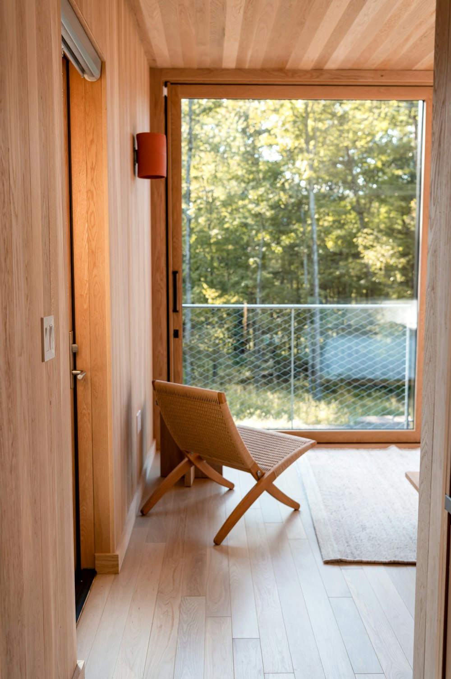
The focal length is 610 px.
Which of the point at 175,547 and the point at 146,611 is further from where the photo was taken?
the point at 175,547

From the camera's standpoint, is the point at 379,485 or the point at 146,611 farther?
the point at 379,485

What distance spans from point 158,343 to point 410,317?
71.1 inches

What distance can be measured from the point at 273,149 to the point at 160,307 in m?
1.32

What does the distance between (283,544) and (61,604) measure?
4.65 ft

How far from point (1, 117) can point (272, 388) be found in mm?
3424

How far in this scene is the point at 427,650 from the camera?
1.51 m

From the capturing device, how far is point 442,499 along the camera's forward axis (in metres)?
1.40

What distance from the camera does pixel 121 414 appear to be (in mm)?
2803

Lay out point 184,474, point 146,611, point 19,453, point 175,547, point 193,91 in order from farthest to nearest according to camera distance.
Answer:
point 193,91 → point 184,474 → point 175,547 → point 146,611 → point 19,453

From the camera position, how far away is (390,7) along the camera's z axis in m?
2.99

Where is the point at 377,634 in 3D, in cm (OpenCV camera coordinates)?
(54, 105, 217)

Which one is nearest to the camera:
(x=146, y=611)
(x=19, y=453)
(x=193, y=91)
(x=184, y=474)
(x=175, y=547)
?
(x=19, y=453)

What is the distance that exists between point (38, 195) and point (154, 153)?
1864 millimetres

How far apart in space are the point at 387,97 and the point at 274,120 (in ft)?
2.53

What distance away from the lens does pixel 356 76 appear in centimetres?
403

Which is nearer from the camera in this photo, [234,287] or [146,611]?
[146,611]

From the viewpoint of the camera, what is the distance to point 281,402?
4.41 meters

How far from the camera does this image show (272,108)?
4117 mm

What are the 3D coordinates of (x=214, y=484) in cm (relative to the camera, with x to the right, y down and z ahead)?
(-7, 86, 363)

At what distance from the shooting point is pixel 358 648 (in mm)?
2078

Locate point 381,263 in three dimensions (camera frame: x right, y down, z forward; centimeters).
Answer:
(110, -54, 429)

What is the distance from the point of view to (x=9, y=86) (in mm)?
1201
